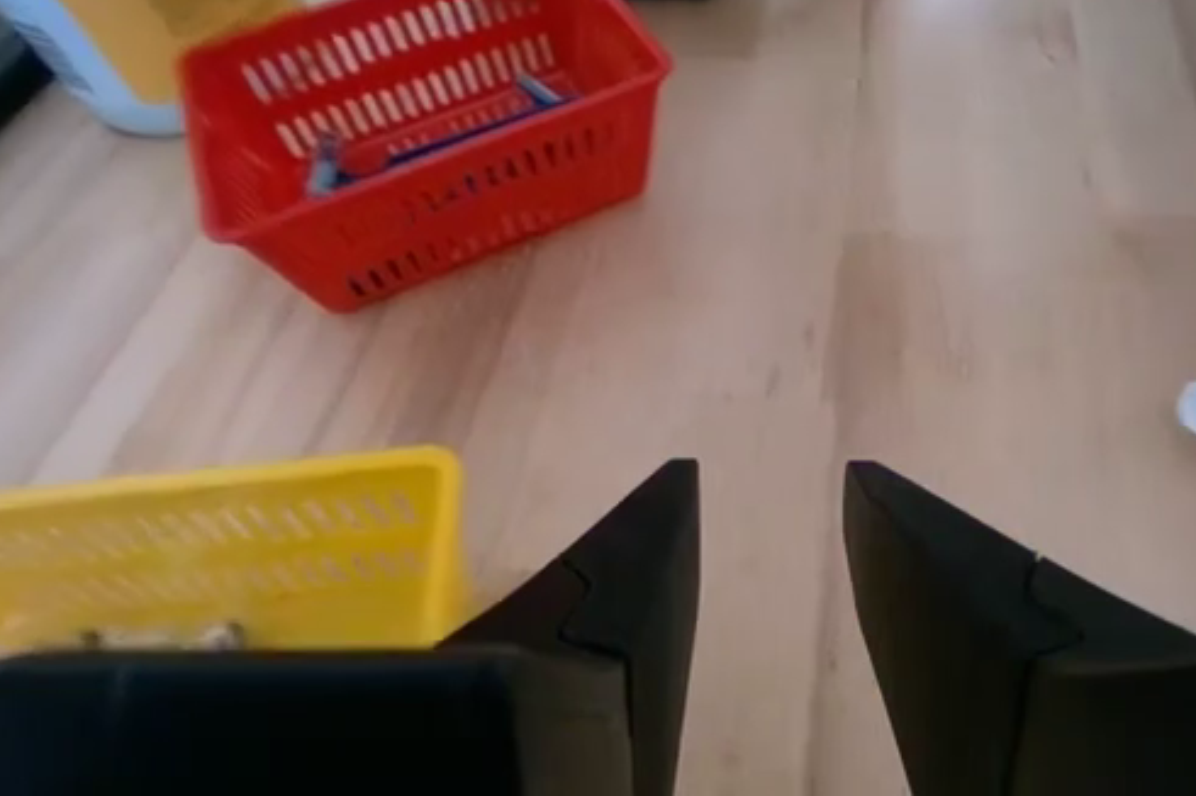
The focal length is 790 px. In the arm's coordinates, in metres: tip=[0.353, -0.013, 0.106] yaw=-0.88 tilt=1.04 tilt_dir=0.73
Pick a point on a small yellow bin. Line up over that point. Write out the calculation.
Small yellow bin: at (303, 551)
Where the gripper would land: (772, 723)
Gap right in the image ≈ -0.116 m
Gap up in the image ≈ 0.034 m
Image right, in the arm's axes = (cos(yaw), sin(yaw)) = (cos(-0.88), sin(-0.88)) = (0.637, -0.771)
Image up, in the arm's axes = (-sin(yaw), cos(yaw)) = (0.771, 0.637)
Move = gap right × image right + gap up × image up = -0.116 × (0.637, -0.771) + 0.034 × (0.771, 0.637) = (-0.048, 0.111) m
Target = tip + move = (0.353, -0.013) + (-0.048, 0.111) = (0.305, 0.098) m
Length of the move = √((-0.048)² + 0.111²) = 0.121 m
Lined up to begin with (within 0.02 m)? 0.121 ≥ 0.02, so no
